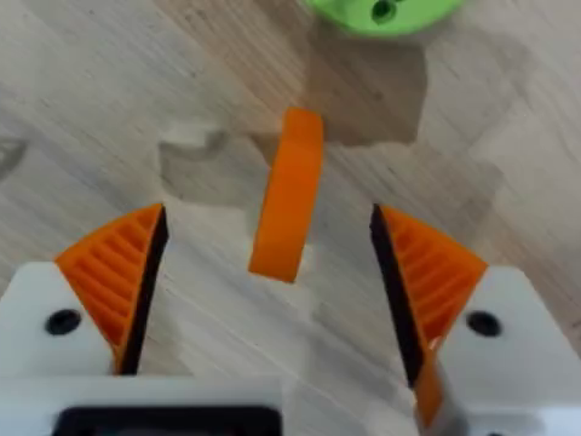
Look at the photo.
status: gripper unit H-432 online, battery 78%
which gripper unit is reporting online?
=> H-432
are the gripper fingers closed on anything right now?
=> no, they're open
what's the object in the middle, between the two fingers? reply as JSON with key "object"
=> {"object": "orange block"}
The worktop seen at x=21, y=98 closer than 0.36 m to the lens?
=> yes
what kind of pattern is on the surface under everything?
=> wood grain
